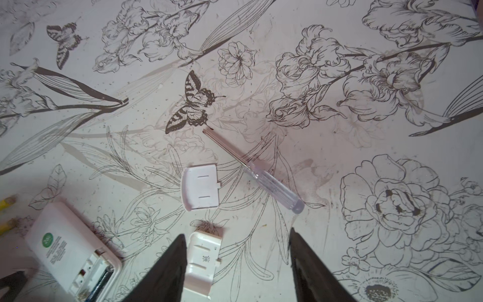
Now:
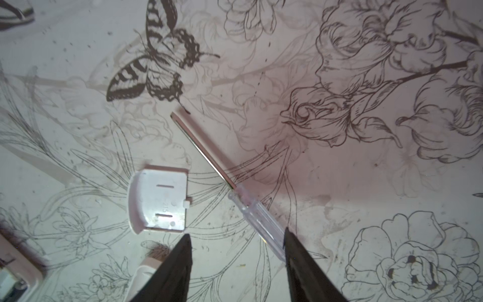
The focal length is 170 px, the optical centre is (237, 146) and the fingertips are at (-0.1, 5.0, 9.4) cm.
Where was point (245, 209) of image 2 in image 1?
[257, 177]
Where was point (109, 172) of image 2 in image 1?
[167, 176]
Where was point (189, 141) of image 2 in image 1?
[215, 144]
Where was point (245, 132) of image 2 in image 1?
[247, 132]
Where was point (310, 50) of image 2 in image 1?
[274, 81]
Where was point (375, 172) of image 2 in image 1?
[336, 136]
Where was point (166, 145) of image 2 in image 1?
[201, 151]
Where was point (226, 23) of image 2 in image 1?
[226, 80]
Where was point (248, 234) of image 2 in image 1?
[263, 199]
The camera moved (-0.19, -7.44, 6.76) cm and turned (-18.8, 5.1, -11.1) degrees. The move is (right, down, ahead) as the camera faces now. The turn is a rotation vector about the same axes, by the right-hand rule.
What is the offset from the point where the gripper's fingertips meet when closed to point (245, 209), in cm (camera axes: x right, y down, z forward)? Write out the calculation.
Match in image 1: (257, 177)
Lens distortion: small
With the camera's turn undone = (257, 177) rotated by (18.8, -5.1, 11.1) degrees = (241, 123)
Disparity in y = 123 - 209 = -86 px
Pixels from centre = 123 - 146 = -23 px
Depth = (focal length · move down - pixels from centre · move ahead) / disparity = (170 · (-7.44) - (-23) · 6.76) / (-86) = (-1264.8 - (-155.48)) / (-86) = -1109.32 / (-86) = 12.9 cm
Right of the camera ≈ 0.6 cm
Down from the camera ≈ 4.4 cm
Offset = (right, down, depth) - fingertips = (0.6, 4.4, 12.9) - (-0.1, 5.0, 9.4) = (0.7, -0.6, 3.5) cm
Would the fingertips close on that exact spot? no
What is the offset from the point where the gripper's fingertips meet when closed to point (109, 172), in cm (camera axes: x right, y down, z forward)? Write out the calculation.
Match in image 1: (167, 176)
Lens distortion: small
With the camera's turn undone = (167, 176) rotated by (18.8, -5.1, 11.1) degrees = (149, 104)
Disparity in y = 104 - 172 = -68 px
Pixels from centre = 104 - 146 = -42 px
Depth = (focal length · move down - pixels from centre · move ahead) / disparity = (170 · (-7.44) - (-42) · 6.76) / (-68) = (-1264.8 - (-283.92)) / (-68) = -980.88 / (-68) = 14.4 cm
Right of the camera ≈ -10.8 cm
Down from the camera ≈ 2.0 cm
Offset = (right, down, depth) - fingertips = (-10.8, 2.0, 14.4) - (-0.1, 5.0, 9.4) = (-10.7, -3.0, 5.0) cm
Would the fingertips close on that exact spot? no
